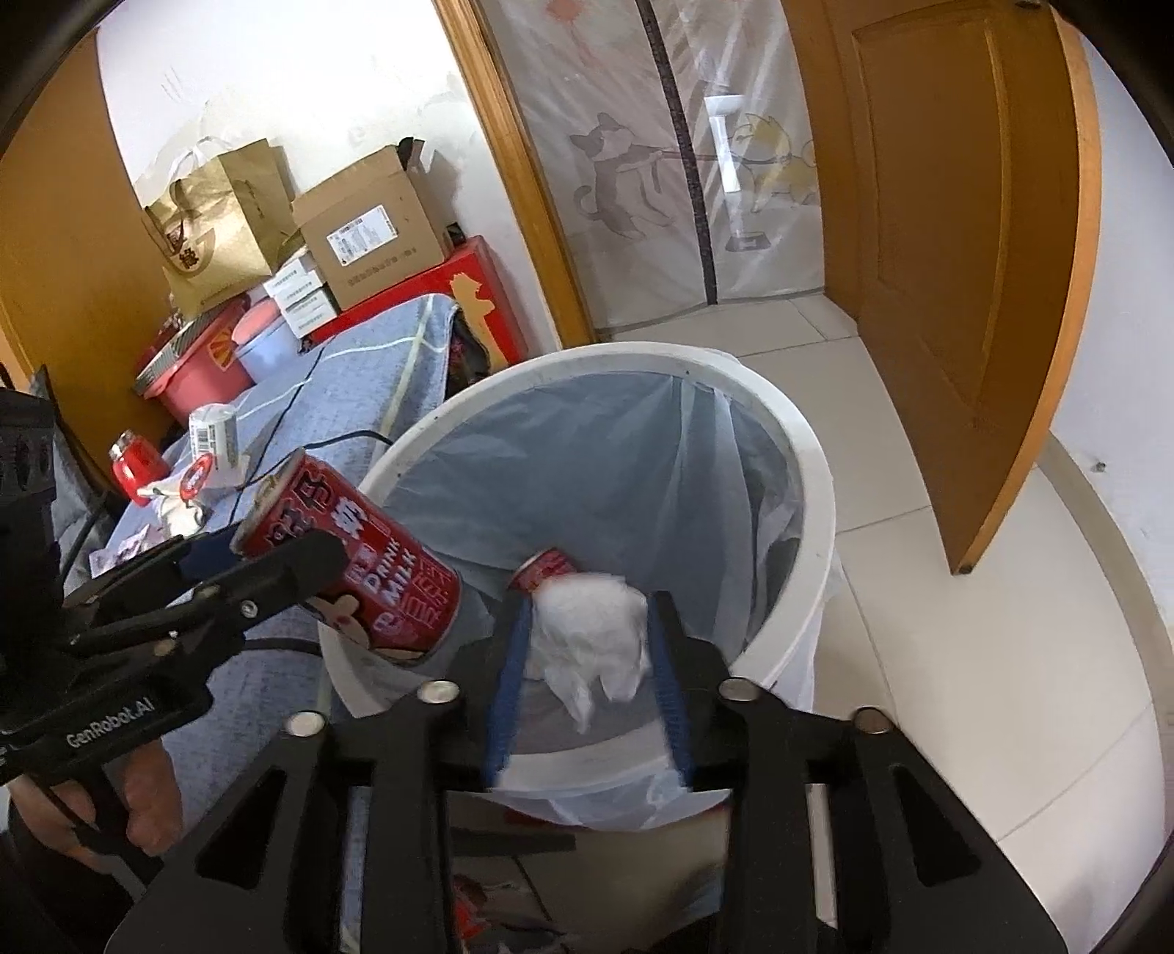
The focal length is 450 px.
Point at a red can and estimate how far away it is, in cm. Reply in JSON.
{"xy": [548, 564], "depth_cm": 29.8}
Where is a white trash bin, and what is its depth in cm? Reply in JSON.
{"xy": [588, 412], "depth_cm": 28.4}
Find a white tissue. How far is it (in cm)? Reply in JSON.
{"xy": [588, 630], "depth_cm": 12.2}
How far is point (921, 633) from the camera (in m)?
0.533
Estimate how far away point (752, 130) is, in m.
0.869
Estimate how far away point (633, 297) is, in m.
1.280
